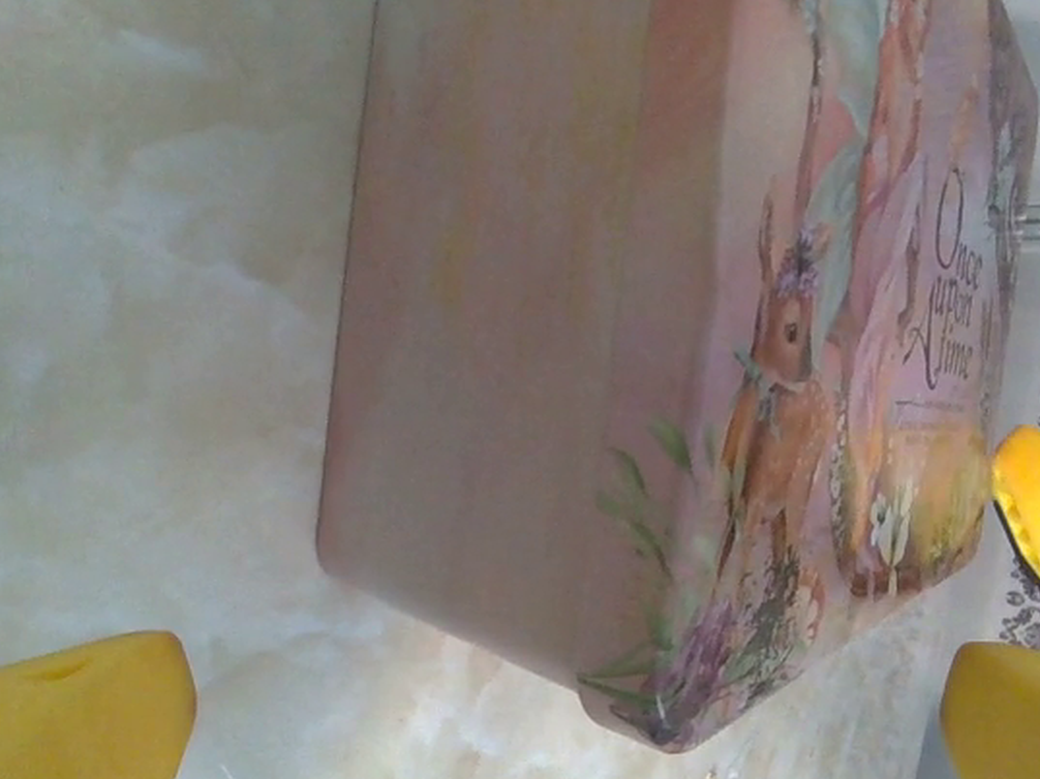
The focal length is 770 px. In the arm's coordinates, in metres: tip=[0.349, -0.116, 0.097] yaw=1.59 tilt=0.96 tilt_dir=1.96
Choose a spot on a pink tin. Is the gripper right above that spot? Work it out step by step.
Pink tin: at (678, 281)
Going straight down, the gripper lands at: (215, 540)
Offset right in the image ≈ 0.021 m
Offset up in the image ≈ 0.049 m
Image right, in the arm's axes = (cos(yaw), sin(yaw)) = (cos(1.59), sin(1.59)) = (-0.019, 1.000)
Image up, in the arm's axes = (-sin(yaw), cos(yaw)) = (-1.000, -0.019)
Move = offset right * image right + offset up * image up = 0.021 * (-0.019, 1.000) + 0.049 * (-1.000, -0.019) = (-0.049, 0.020) m
Goal = tip + move = (0.349, -0.116) + (-0.049, 0.020) = (0.300, -0.096) m
Length of the move = sqrt((-0.049)^2 + 0.020^2) = 0.053 m
Lined up (within 0.02 m)? 0.053 >= 0.02, so no
